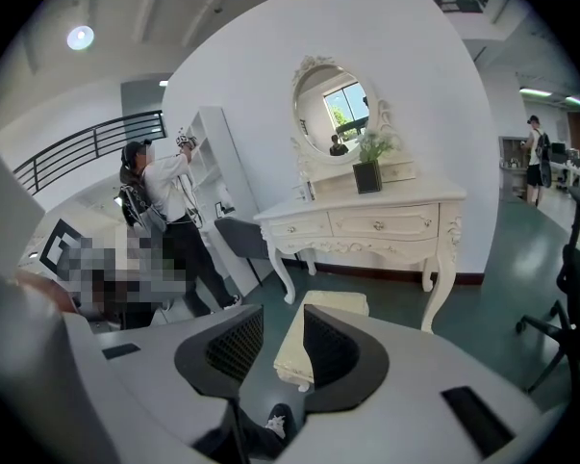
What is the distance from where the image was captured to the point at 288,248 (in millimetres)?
820

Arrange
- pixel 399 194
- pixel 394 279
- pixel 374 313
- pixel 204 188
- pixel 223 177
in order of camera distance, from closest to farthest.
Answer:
pixel 399 194 → pixel 374 313 → pixel 394 279 → pixel 223 177 → pixel 204 188

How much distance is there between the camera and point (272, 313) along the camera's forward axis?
108.8 centimetres

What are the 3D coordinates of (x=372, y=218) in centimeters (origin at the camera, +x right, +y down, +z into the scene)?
(29.6, -5.0, 47.9)

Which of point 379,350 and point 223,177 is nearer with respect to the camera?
point 379,350

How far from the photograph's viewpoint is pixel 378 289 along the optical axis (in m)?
0.96

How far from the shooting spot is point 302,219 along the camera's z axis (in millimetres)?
672

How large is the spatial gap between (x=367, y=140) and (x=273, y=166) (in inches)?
31.17

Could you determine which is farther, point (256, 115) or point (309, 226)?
point (256, 115)

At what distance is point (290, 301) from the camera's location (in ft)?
3.69

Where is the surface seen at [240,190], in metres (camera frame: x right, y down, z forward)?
(-0.485, -0.416, 1.360)

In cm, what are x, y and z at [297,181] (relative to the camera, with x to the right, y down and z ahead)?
(5.8, -37.7, 104.5)

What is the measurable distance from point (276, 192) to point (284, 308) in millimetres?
987

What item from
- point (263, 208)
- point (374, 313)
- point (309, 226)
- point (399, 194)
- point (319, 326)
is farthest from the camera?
point (263, 208)

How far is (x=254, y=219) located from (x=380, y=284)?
3.441 ft

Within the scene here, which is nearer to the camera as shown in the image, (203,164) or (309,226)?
(309,226)

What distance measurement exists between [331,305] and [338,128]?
3.086 ft

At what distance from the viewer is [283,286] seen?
4.115 ft

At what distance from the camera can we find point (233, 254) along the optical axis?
126.6 cm

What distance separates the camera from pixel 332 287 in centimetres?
115.3

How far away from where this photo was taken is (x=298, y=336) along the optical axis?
0.45 m

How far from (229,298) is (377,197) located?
1304mm

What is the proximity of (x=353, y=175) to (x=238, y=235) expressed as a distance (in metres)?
0.86
